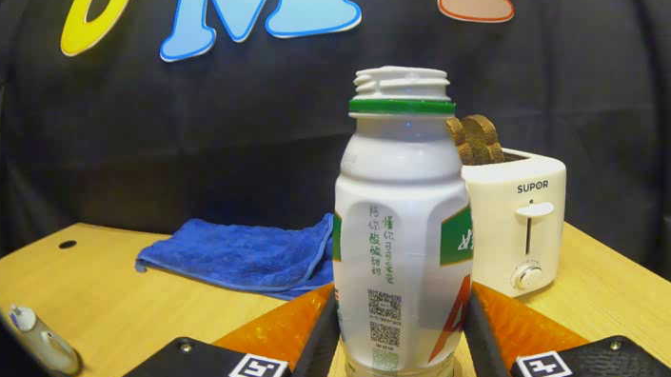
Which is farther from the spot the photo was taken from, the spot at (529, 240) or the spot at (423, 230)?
the spot at (529, 240)
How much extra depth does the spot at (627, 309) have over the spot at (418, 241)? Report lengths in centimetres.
about 8.8 cm
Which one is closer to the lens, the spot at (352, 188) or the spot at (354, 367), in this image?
the spot at (352, 188)
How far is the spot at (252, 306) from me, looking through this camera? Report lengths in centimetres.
about 34.2 cm
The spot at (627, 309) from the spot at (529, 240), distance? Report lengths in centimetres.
about 15.9 cm
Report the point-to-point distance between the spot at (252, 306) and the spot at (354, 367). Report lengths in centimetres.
about 24.8 cm
